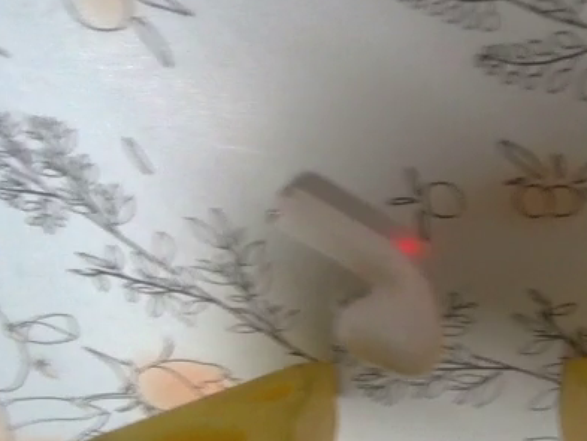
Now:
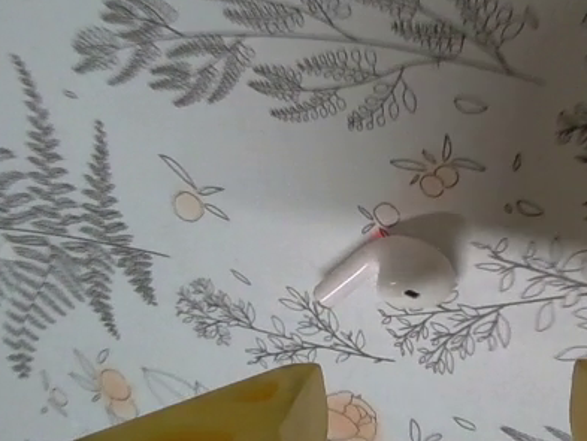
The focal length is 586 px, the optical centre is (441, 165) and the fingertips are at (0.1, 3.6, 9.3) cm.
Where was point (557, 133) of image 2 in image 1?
out of view
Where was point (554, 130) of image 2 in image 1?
out of view
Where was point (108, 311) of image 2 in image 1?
out of view
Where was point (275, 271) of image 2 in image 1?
[211, 179]
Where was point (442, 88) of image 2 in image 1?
out of view
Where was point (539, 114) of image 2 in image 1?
out of view
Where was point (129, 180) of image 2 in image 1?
out of view
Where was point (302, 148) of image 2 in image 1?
[378, 41]
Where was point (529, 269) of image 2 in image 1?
[570, 346]
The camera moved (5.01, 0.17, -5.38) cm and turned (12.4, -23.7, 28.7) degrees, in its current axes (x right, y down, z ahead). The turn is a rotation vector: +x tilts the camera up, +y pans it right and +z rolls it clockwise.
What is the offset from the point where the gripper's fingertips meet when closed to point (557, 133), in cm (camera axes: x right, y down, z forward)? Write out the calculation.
Match in image 1: out of view, so can't triangulate
Estimated depth: about 11.1 cm
Right of the camera = (x - centre x) * depth / focal length = (557 - 441) * 11.1 / 586 = 2.2 cm
Down from the camera = (y - centre y) * depth / focal length = (133 - 165) * 11.1 / 586 = -0.6 cm
From the fingertips = (right, down, depth) - fingertips = (2.2, -0.6, 11.1) - (0.1, 3.6, 9.3) = (2.1, -4.2, 1.8) cm
Would closing now pinch that exact spot? no
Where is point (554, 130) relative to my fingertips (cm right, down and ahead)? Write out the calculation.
Match in image 1: out of view, so can't triangulate
Estimated depth: about 11.1 cm
Right of the camera = (x - centre x) * depth / focal length = (554 - 441) * 11.1 / 586 = 2.1 cm
Down from the camera = (y - centre y) * depth / focal length = (130 - 165) * 11.1 / 586 = -0.7 cm
From the fingertips = (right, down, depth) - fingertips = (2.1, -0.7, 11.1) - (0.1, 3.6, 9.3) = (2.0, -4.3, 1.8) cm
Would closing now pinch that exact spot? no
